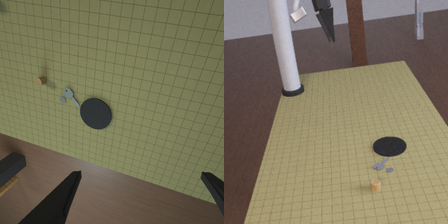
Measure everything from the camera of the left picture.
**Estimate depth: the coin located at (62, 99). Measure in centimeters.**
Around 42.2 centimeters.

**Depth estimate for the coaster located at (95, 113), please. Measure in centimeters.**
That's 40.2 centimeters.

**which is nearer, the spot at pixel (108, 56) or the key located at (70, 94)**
The spot at pixel (108, 56) is closest.

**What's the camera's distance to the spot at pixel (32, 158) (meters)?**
Roughly 1.661 meters from the viewpoint.

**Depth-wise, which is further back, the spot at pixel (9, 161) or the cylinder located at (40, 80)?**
That would be the spot at pixel (9, 161).

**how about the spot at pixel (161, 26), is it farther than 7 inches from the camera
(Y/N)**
Y

